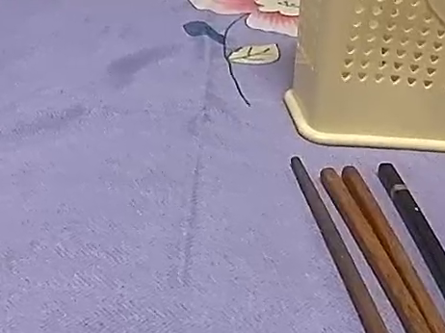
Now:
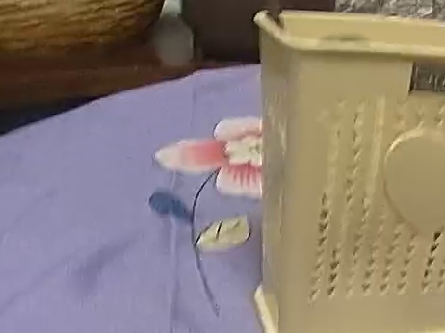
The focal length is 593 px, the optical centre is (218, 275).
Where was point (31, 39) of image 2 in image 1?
out of view
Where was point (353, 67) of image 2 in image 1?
out of view
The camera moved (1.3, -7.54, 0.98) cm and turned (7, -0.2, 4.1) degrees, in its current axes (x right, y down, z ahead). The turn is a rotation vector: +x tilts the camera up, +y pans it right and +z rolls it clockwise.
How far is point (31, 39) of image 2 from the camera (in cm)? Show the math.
Match in image 1: out of view, so can't triangulate
Estimated depth ≈ 77.1 cm
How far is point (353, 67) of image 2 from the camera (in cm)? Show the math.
Match in image 1: out of view, so can't triangulate
Estimated depth ≈ 20.5 cm
